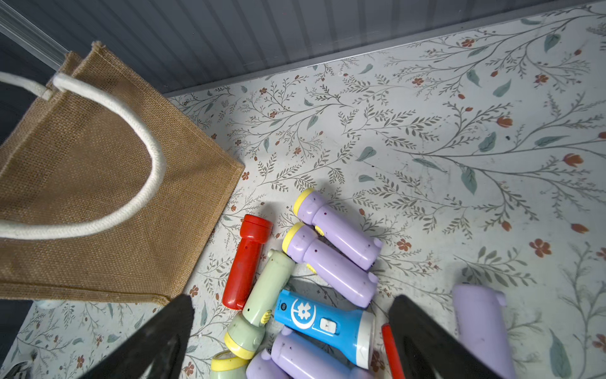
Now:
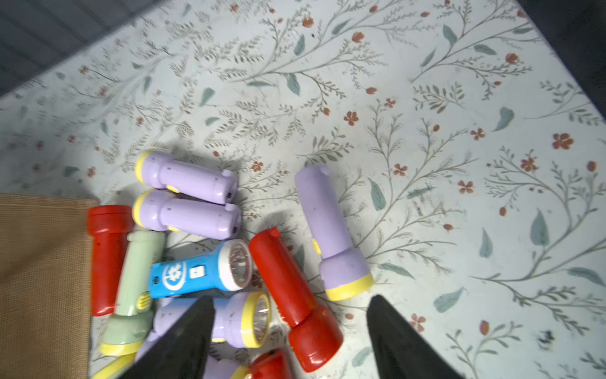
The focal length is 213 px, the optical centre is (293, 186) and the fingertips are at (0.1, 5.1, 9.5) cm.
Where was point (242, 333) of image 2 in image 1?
out of view
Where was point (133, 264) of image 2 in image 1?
[269, 281]
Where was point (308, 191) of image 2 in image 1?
[478, 316]
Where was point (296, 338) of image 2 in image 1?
out of view
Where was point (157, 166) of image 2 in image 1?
[316, 207]
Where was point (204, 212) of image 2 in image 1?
[349, 272]
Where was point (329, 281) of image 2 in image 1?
out of view
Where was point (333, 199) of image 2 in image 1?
[505, 337]
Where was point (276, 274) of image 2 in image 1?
out of view
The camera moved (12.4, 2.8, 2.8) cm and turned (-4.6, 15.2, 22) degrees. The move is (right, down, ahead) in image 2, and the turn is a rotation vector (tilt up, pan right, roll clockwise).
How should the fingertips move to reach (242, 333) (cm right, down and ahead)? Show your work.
Same point in image 1: out of view, so can't triangulate
Depth ≈ 19.4 cm
Right of the camera ≈ -4.7 cm
Down from the camera ≈ 12.5 cm
Offset = (right, down, depth) - fingertips = (-4.7, 12.5, 19.4) - (0.1, 5.1, 9.5) = (-4.8, 7.4, 9.9) cm
Between the fingers? no
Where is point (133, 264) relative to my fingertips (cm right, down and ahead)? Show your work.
Same point in image 1: (269, 281)
Lens distortion: small
With the camera's turn undone = (269, 281) rotated by (4.6, -15.2, -22) degrees = (248, 278)
Parallax in x = 248 - 133 = 115 px
Pixels from centre = 248 - 293 = -45 px
Depth = (focal length × move right - pixels from centre × move ahead) / parallax = (213 × 12.4 - (-45) × 2.8) / 115 = (2641.2 - (-126)) / 115 = 2767.2 / 115 = 24.1 cm
Right of the camera ≈ -18.2 cm
Down from the camera ≈ 8.3 cm
Offset = (right, down, depth) - fingertips = (-18.2, 8.3, 24.1) - (0.1, 5.1, 9.5) = (-18.3, 3.2, 14.6) cm
Between the fingers? no
